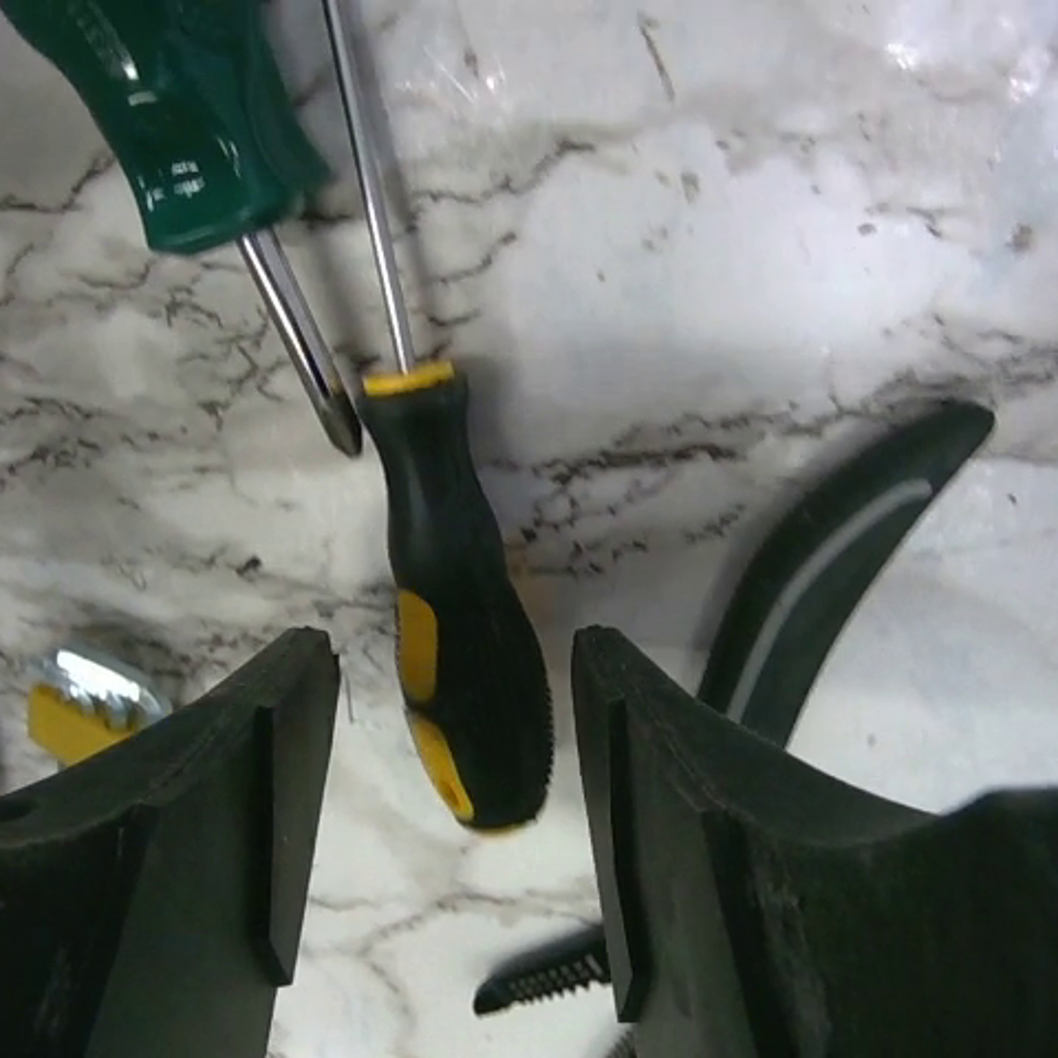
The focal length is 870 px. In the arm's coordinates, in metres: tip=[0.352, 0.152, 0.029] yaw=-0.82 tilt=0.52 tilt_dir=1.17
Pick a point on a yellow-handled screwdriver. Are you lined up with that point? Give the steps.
Yellow-handled screwdriver: at (470, 651)
Going straight down, the gripper lands at: (453, 648)
Offset right in the picture ≈ 0.005 m
Offset up in the picture ≈ 0.005 m
Picture right, in the arm's axes = (cos(yaw), sin(yaw)) = (cos(-0.82), sin(-0.82)) = (0.682, -0.731)
Picture up, in the arm's axes = (-sin(yaw), cos(yaw)) = (0.731, 0.682)
Move = offset right × picture right + offset up × picture up = 0.005 × (0.682, -0.731) + 0.005 × (0.731, 0.682) = (0.007, 0.000) m
Goal = tip + move = (0.352, 0.152) + (0.007, 0.000) = (0.359, 0.152) m
Distance to move = √(0.007² + 0.000²) = 0.007 m
Lined up (within 0.02 m)? 0.007 < 0.02, so yes
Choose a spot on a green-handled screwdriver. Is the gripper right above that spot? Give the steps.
Green-handled screwdriver: at (177, 78)
Going straight down, the gripper lands at: (453, 648)
Offset right in the picture ≈ -0.031 m
Offset up in the picture ≈ 0.087 m
Picture right, in the arm's axes = (cos(yaw), sin(yaw)) = (cos(-0.82), sin(-0.82)) = (0.682, -0.731)
Picture up, in the arm's axes = (-sin(yaw), cos(yaw)) = (0.731, 0.682)
Move = offset right × picture right + offset up × picture up = -0.031 × (0.682, -0.731) + 0.087 × (0.731, 0.682) = (0.042, 0.082) m
Goal = tip + move = (0.352, 0.152) + (0.042, 0.082) = (0.394, 0.234) m
Distance to move = √(0.042² + 0.082²) = 0.092 m
Lined up (within 0.02 m)? 0.092 ≥ 0.02, so no
